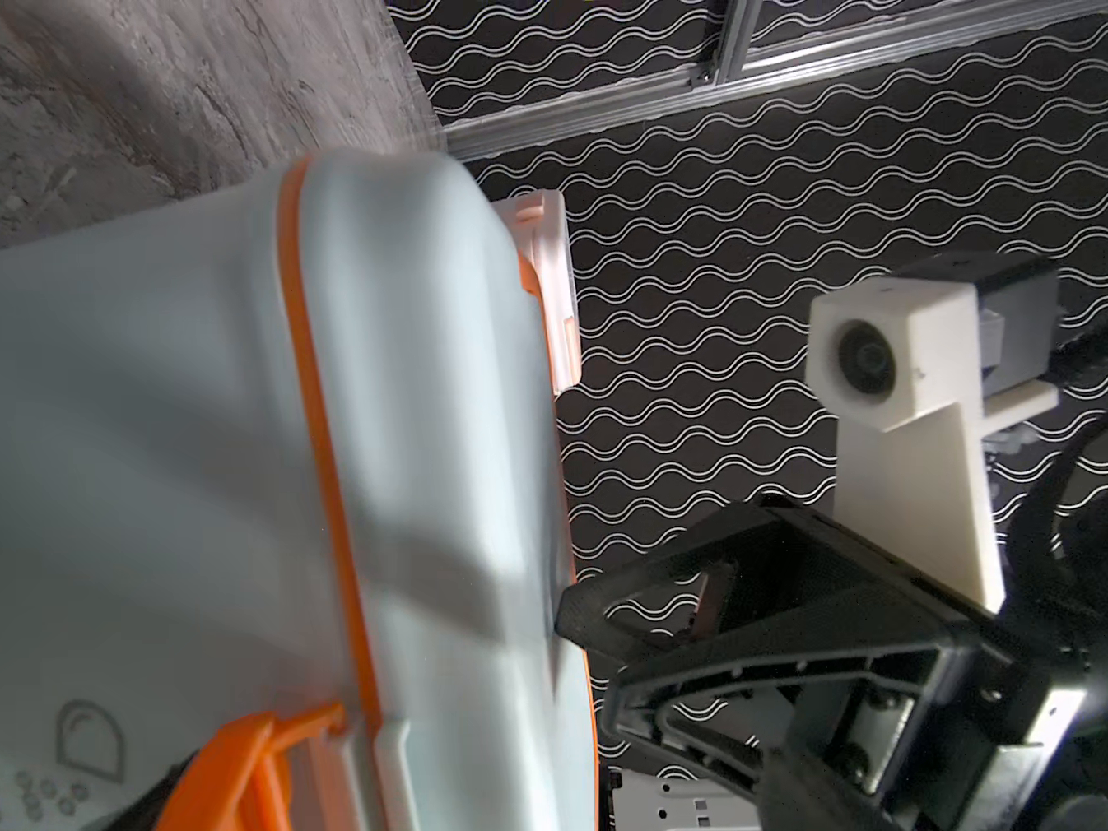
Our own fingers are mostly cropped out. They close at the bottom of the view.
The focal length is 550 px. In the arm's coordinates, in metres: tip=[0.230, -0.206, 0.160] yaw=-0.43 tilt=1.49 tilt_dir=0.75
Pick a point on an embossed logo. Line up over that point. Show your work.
Embossed logo: pixel (95, 752)
Going straight down, the gripper lands at: (454, 782)
Offset right in the image ≈ -0.002 m
Offset up in the image ≈ 0.008 m
Image right, in the arm's axes = (cos(yaw), sin(yaw)) = (cos(-0.43), sin(-0.43)) = (0.909, -0.417)
Image up, in the arm's axes = (-sin(yaw), cos(yaw)) = (0.417, 0.909)
Move = offset right × image right + offset up × image up = -0.002 × (0.909, -0.417) + 0.008 × (0.417, 0.909) = (0.002, 0.008) m
Target = tip + move = (0.230, -0.206) + (0.002, 0.008) = (0.232, -0.198) m
Distance to move = √(0.002² + 0.008²) = 0.008 m
Lined up to begin with (within 0.02 m)? 0.008 < 0.02, so yes
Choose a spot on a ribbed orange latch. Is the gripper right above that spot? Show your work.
Ribbed orange latch: pixel (240, 821)
Going straight down, the gripper lands at: (454, 782)
Offset right in the image ≈ -0.029 m
Offset up in the image ≈ -0.010 m
Image right, in the arm's axes = (cos(yaw), sin(yaw)) = (cos(-0.43), sin(-0.43)) = (0.909, -0.417)
Image up, in the arm's axes = (-sin(yaw), cos(yaw)) = (0.417, 0.909)
Move = offset right × image right + offset up × image up = -0.029 × (0.909, -0.417) + (-0.010) × (0.417, 0.909) = (-0.031, 0.003) m
Target = tip + move = (0.230, -0.206) + (-0.031, 0.003) = (0.199, -0.203) m
Distance to move = √((-0.031)² + 0.003²) = 0.031 m
Lined up (within 0.02 m)? 0.031 ≥ 0.02, so no
